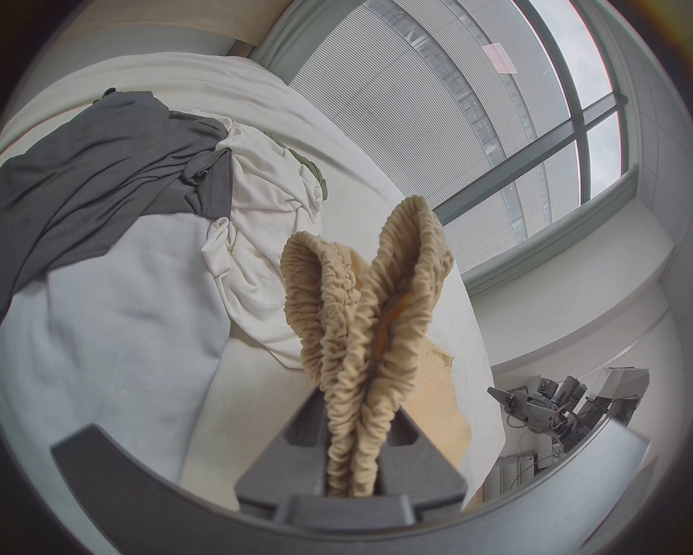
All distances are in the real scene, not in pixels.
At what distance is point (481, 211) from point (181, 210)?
1658mm

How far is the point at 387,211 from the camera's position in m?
0.573

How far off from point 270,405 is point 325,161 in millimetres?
500

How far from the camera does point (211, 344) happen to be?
11.7 cm

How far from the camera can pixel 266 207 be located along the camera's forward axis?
17.0 cm

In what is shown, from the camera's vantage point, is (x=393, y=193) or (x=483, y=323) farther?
(x=483, y=323)

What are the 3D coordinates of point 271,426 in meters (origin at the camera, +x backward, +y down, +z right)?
(-0.122, 0.122, -0.061)

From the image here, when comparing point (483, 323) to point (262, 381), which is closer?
point (262, 381)

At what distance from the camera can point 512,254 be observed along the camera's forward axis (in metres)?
1.343

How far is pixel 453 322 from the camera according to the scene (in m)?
0.585

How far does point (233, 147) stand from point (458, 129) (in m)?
1.342

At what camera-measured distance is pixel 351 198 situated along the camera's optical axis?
427mm

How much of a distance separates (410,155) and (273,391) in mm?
1358

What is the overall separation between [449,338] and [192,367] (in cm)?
56.7

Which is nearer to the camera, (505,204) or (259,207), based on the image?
(259,207)

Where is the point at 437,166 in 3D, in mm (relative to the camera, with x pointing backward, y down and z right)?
(-1089, -763, 633)

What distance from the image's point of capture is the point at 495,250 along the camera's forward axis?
1.458 m

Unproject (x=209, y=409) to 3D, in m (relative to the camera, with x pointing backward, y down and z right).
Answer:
(-0.098, 0.096, -0.099)

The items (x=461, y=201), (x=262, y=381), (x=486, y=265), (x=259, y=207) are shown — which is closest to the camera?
(x=262, y=381)

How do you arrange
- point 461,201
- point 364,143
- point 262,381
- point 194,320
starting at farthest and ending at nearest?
point 461,201 > point 364,143 > point 262,381 > point 194,320

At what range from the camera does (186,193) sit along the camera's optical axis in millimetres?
123

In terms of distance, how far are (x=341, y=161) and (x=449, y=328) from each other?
1.986 ft

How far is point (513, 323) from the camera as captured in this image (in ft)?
4.536
